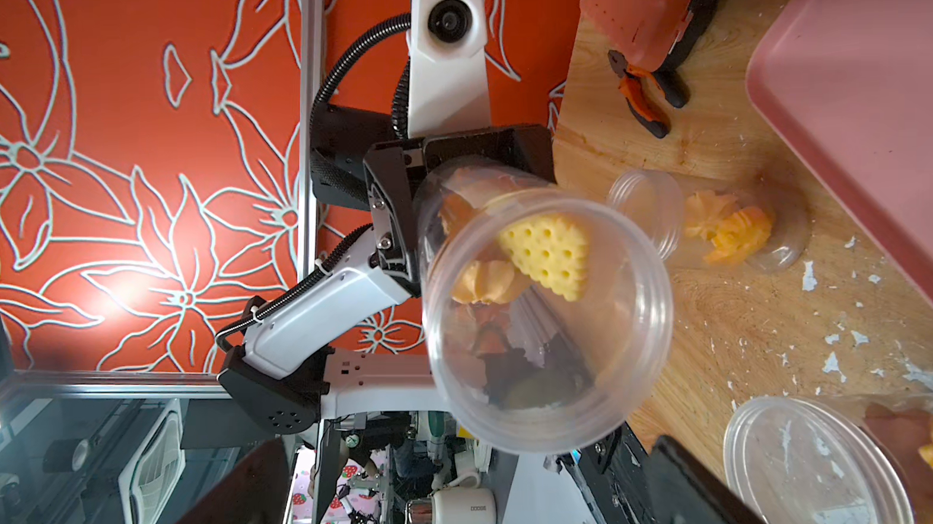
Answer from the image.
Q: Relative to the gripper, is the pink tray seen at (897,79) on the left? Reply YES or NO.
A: NO
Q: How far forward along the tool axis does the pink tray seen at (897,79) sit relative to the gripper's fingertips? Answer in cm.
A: 18.8 centimetres more.
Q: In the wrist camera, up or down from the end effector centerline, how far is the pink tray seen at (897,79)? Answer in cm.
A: Move 5.8 centimetres up.
